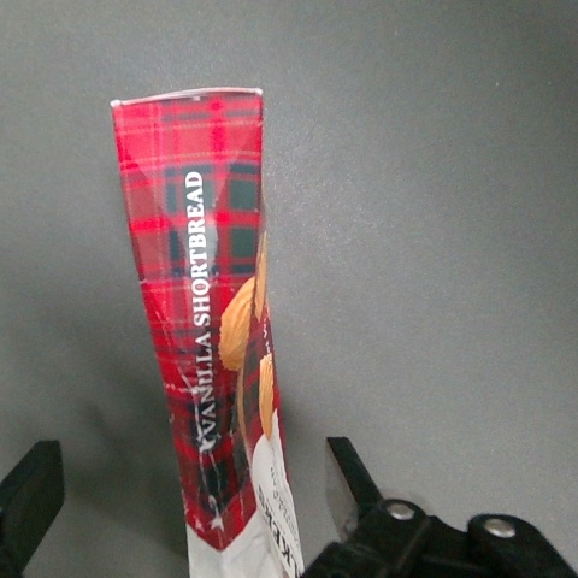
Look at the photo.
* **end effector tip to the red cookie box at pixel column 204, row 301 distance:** 6.9 cm
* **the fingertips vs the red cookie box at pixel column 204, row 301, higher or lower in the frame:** lower
